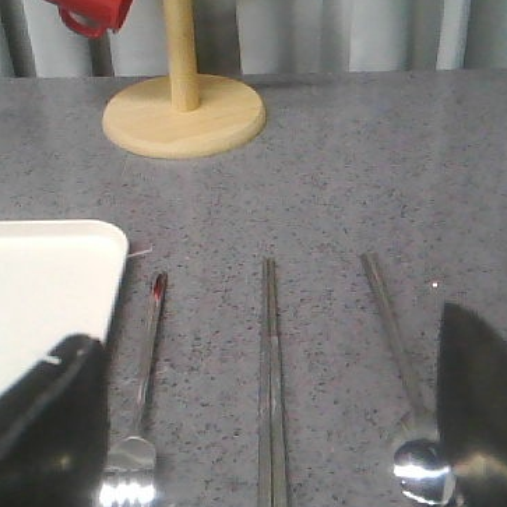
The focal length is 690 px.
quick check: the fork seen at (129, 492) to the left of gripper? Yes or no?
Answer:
Yes
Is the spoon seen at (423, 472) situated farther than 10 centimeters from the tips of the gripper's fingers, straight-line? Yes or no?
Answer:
Yes
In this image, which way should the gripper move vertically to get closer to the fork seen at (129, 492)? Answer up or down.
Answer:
Down
